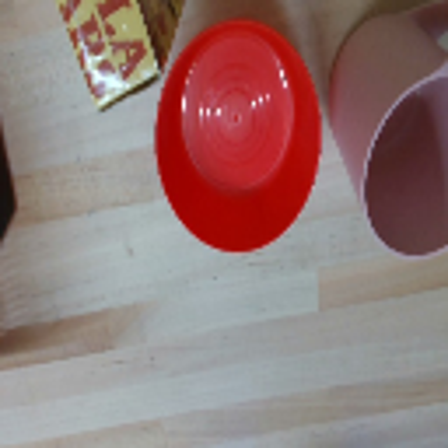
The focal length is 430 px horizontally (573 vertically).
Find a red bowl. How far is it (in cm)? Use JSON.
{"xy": [260, 176], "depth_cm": 35.6}
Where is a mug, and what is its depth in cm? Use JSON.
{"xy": [400, 120], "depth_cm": 35.3}
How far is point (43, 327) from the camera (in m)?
0.404
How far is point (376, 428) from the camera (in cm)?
45.4
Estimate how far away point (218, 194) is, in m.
0.356
